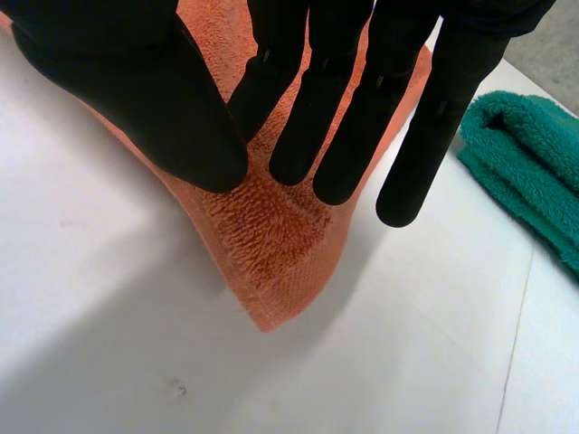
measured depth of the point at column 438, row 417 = 15 centimetres
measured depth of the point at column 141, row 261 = 13 centimetres
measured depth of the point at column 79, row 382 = 10 centimetres
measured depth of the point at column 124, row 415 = 10 centimetres
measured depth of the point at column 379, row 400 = 14 centimetres
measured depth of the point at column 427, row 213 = 22 centimetres
